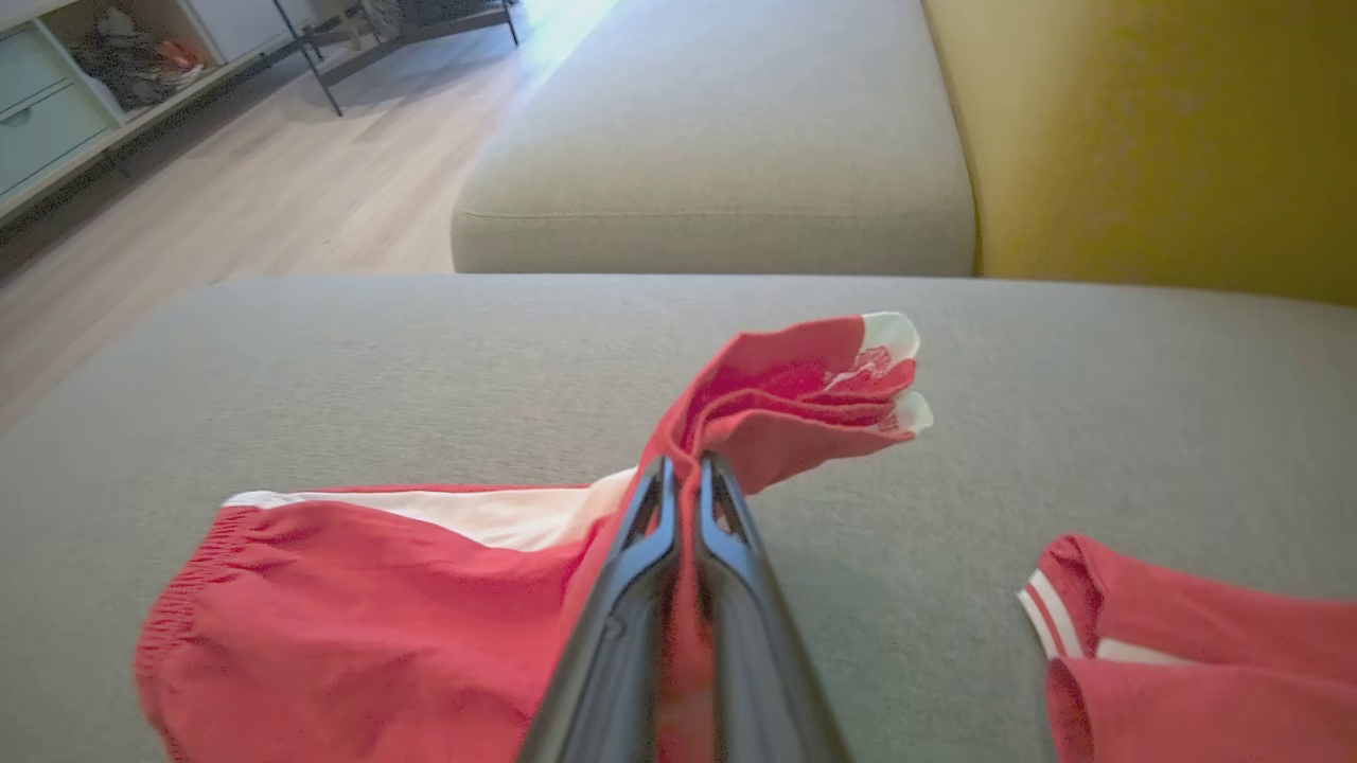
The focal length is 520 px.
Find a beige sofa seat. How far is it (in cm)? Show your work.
Pixel: (722, 139)
Opposite edges: (498, 135), (960, 138)
Size in the image = √((960 − 498)² + (138 − 135)²) = 462 px
Real size ≈ 52.0 cm
Distance from the camera = focal length × real size / size in the image = 520 × 52.0 / 462 = 58.5 cm
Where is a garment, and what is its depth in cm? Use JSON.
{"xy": [372, 603], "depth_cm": 20.0}
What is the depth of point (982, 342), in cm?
30.3
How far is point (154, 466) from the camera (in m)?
0.32
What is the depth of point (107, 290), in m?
1.30
